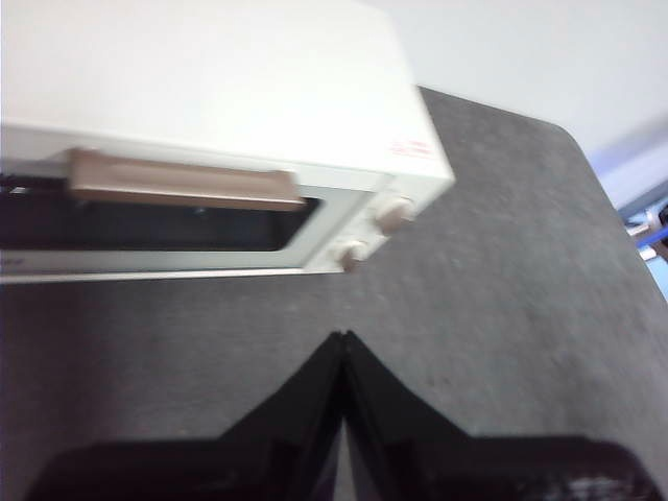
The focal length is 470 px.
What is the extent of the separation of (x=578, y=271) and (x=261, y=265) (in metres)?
0.586

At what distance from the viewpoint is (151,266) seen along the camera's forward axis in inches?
15.98

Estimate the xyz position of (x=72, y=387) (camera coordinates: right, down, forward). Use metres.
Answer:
(-0.211, 0.107, 0.374)

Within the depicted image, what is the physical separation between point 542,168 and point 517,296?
0.357 m

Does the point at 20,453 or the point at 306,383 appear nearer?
the point at 306,383

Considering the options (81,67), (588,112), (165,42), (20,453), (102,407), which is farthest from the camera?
(588,112)

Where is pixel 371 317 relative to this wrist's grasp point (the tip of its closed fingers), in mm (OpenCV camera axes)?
(33, 48, 426)

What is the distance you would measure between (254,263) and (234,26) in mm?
206

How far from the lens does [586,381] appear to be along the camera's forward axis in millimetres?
670

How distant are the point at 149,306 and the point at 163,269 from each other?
43 mm

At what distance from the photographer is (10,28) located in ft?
0.829

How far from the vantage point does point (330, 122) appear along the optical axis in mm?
346

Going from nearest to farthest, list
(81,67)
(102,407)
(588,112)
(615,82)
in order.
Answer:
1. (81,67)
2. (102,407)
3. (615,82)
4. (588,112)

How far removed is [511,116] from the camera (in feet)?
3.234

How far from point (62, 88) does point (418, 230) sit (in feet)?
1.605

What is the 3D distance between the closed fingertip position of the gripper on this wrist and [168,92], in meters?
0.232

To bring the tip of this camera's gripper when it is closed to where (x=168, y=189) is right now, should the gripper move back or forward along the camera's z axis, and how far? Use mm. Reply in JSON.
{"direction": "forward", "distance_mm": 152}

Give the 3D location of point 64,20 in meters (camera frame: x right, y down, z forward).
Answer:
(-0.160, -0.133, 0.273)

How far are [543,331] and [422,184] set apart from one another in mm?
408

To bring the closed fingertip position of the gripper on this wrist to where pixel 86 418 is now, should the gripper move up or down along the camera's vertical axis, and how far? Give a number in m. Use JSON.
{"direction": "down", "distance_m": 0.100}

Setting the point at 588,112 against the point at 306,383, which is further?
the point at 588,112

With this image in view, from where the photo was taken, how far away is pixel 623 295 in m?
0.833

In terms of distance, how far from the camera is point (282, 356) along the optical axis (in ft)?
1.548

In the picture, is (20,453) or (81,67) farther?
(20,453)

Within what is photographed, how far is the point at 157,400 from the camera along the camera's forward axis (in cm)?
39.8

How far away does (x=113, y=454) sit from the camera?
0.056 m

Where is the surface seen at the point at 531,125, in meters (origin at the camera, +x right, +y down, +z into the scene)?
(0.401, -0.265, 1.006)
